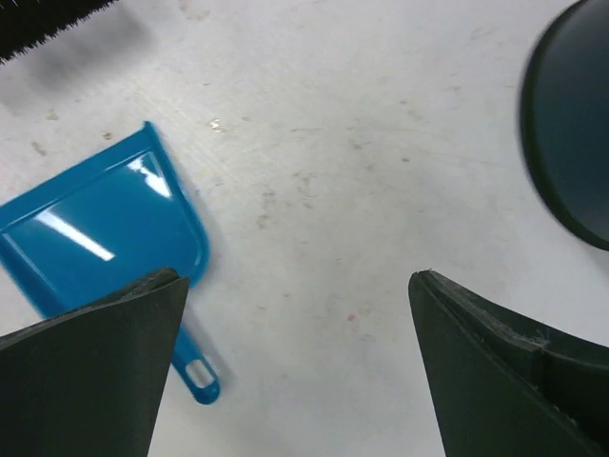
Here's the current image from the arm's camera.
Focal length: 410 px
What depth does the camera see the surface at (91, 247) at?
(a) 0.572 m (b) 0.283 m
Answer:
b
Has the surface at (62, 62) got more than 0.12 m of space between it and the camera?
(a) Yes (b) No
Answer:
a
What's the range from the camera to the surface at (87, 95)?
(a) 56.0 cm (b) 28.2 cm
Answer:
b
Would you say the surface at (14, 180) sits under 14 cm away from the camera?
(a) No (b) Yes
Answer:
a
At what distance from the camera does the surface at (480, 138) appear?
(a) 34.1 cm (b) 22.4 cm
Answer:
a
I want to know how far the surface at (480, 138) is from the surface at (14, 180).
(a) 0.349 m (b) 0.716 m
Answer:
a
